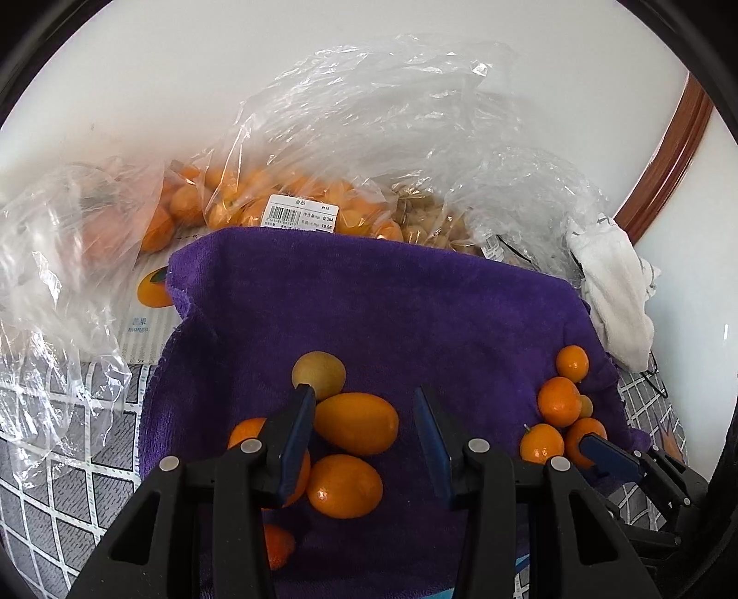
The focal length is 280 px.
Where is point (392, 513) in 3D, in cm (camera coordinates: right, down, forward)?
(1.5, 10.2, 12.4)

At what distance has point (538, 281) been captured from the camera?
0.230m

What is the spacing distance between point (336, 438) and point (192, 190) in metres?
0.224

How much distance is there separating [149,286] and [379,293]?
173 mm

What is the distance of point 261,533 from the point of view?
0.161 feet

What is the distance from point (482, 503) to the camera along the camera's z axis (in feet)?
0.174

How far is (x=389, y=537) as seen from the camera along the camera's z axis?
4.55 inches

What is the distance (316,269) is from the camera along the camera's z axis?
181 mm

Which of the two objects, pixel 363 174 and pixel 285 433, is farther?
pixel 363 174

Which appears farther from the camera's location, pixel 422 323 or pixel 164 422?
pixel 422 323

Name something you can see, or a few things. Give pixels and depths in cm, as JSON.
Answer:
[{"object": "plastic bags", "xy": [369, 138], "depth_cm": 21.4}, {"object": "purple towel", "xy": [392, 314], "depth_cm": 19.7}, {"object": "mango", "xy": [148, 300], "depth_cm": 15.9}, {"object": "oval kumquat", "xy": [356, 423], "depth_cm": 12.2}, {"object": "pale yellowish fruit", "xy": [318, 374], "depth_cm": 13.8}]

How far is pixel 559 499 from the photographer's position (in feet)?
0.162

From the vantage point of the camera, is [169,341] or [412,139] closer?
[169,341]

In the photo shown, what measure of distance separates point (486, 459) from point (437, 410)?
0.030 meters

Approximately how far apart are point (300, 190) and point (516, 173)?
223 mm

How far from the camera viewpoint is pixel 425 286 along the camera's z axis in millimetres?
210

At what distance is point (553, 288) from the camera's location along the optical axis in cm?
23.6

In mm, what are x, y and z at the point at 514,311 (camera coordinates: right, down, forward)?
(137, -8, 234)
